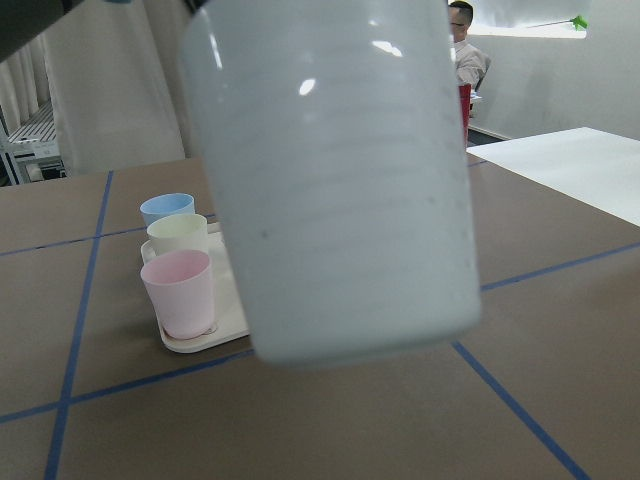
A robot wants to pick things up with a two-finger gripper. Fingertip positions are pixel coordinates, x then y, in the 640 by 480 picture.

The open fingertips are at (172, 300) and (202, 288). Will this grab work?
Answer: No

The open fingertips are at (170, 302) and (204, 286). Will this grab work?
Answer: No

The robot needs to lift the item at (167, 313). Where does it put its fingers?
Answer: [[149, 311], [222, 278]]

